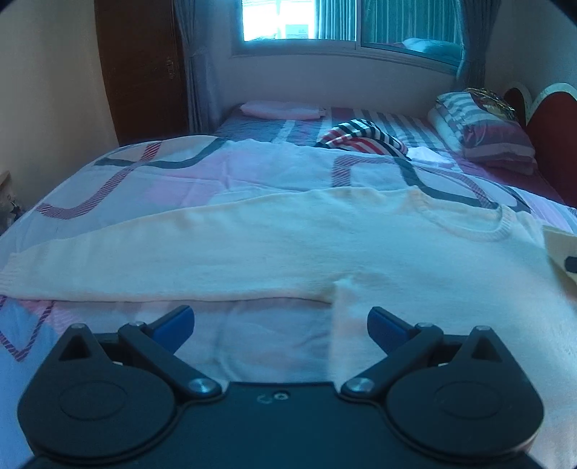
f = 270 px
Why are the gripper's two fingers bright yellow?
The gripper's fingers aren't yellow; they are black.
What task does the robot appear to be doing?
Folding or laying out clothing
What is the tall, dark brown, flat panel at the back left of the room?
A door
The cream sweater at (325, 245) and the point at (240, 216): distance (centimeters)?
9.7
